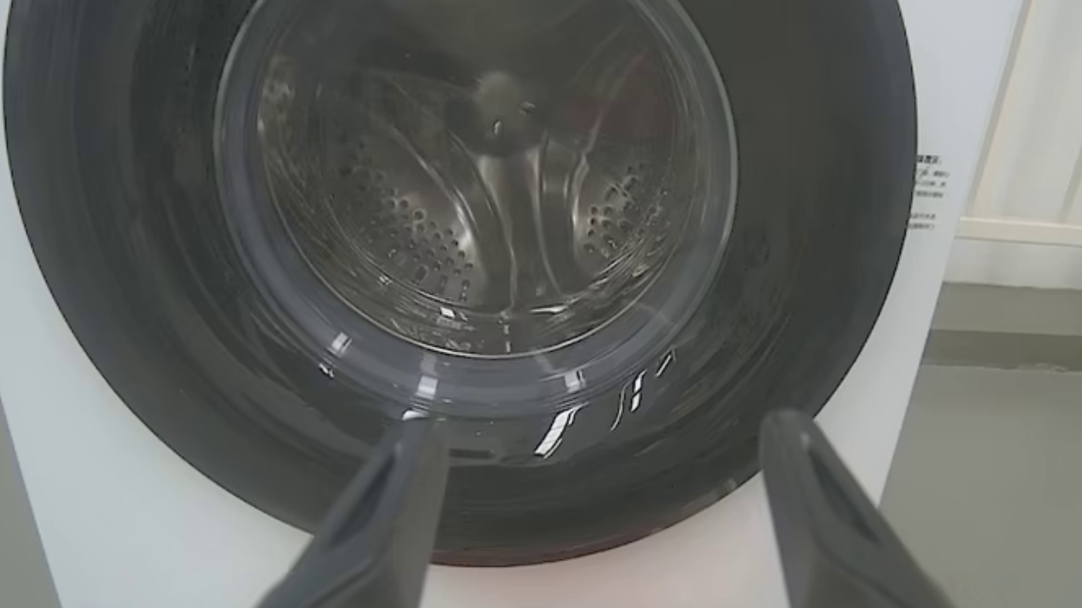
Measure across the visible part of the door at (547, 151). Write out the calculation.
Actual size ≈ 47.7 cm
Edge pixels: (10, 151), (913, 151)
Apparent size = 913 − 10 = 903 px
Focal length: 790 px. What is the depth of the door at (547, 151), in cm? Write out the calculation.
Depth = focal length × actual size / apparent size = 790 × 47.7 / 903 = 41.7 cm
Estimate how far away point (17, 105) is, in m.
0.390
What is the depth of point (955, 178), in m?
0.487
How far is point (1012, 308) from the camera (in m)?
1.576
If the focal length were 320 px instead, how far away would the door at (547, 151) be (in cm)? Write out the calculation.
Depth = focal length × actual size / apparent size = 320 × 47.7 / 903 = 16.9 cm
